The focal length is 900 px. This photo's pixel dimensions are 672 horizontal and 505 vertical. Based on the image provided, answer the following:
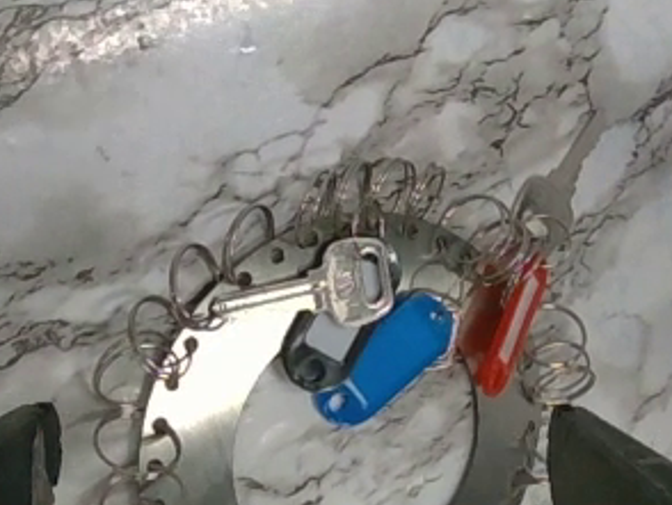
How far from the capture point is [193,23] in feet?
0.768

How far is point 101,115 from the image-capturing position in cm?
22.5

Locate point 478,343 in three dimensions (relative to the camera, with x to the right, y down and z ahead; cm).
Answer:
(4.6, 2.9, 28.4)

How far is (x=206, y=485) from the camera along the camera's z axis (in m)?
0.246

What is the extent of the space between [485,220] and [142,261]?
0.368 ft

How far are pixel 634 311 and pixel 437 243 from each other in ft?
0.311

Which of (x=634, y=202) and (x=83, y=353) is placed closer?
(x=83, y=353)

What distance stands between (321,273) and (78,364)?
0.070 m

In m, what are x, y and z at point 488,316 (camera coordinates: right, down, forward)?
(0.049, 0.021, 0.285)

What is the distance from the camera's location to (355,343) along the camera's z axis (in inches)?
10.20

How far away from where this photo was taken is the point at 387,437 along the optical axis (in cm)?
27.7

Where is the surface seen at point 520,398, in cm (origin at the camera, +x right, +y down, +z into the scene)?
(6.2, 4.9, 29.9)

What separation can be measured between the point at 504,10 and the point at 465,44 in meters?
0.018

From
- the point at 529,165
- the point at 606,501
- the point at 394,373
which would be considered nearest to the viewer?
the point at 606,501

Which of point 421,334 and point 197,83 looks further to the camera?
point 421,334

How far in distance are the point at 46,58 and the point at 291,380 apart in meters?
0.106

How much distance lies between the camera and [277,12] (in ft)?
0.804

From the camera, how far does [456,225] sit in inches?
11.07

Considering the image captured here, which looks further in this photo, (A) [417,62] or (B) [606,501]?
(A) [417,62]

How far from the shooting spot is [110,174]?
227mm

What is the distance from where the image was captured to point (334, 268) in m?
0.254

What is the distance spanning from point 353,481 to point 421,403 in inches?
1.29

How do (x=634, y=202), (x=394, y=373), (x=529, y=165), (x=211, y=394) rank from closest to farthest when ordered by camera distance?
(x=211, y=394)
(x=394, y=373)
(x=529, y=165)
(x=634, y=202)
